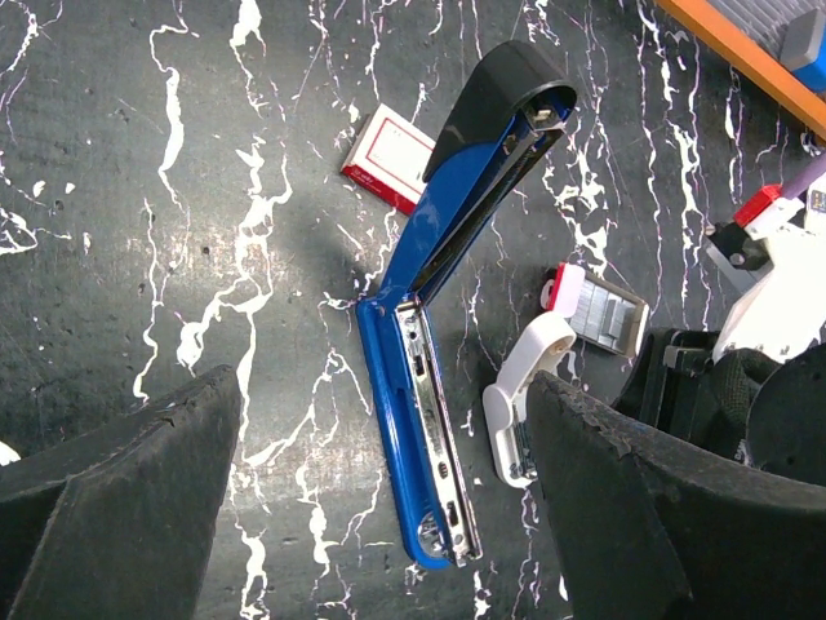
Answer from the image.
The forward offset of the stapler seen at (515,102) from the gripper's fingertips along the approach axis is 7 cm.
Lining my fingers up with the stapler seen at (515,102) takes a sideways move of 4 cm right.
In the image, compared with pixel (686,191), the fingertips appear lower.
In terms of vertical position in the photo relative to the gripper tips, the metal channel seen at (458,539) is further down.
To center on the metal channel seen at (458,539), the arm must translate right.
